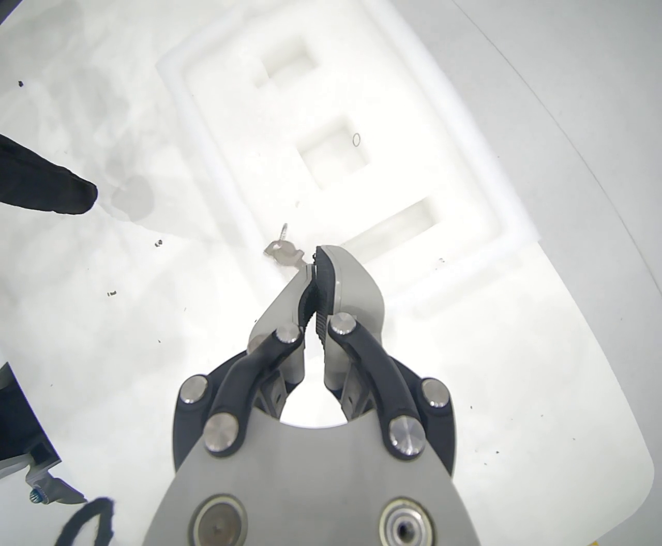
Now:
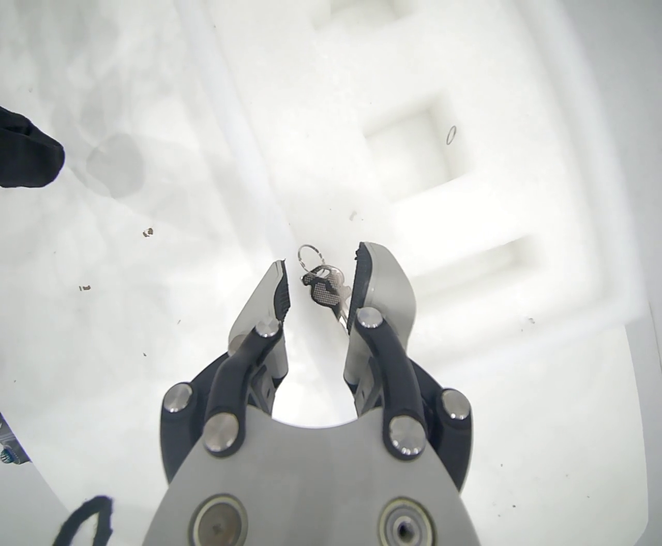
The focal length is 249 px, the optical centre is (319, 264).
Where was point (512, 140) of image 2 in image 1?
[400, 134]
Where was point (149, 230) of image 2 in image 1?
[159, 242]
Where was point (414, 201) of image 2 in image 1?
[339, 188]
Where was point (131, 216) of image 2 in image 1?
[145, 233]
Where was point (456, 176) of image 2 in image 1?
[366, 165]
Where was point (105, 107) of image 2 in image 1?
[123, 158]
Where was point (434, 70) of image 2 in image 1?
[339, 99]
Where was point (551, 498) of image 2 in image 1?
[532, 442]
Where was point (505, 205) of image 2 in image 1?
[405, 179]
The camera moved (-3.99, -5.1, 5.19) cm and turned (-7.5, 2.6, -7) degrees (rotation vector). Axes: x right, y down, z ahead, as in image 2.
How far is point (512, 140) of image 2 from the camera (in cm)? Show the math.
Same point in image 1: (400, 134)
Lens distortion: too large to triangulate
Depth by eye ≈ 13.3 cm
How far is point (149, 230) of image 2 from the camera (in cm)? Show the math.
Same point in image 1: (159, 242)
Lens distortion: small
With the camera's turn undone = (159, 242) rotated by (7.5, -2.6, 7) degrees = (144, 186)
Disparity in y = 186 − 230 = -44 px
Pixels from centre = 186 − 264 = -78 px
Depth = (focal length × move down − pixels from centre × move ahead) ÷ disparity = (249 × (-5.1) − (-78) × 5.19) ÷ (-44) = (-1269.9 − (-404.82)) ÷ (-44) = -865.08 ÷ (-44) = 19.7 cm
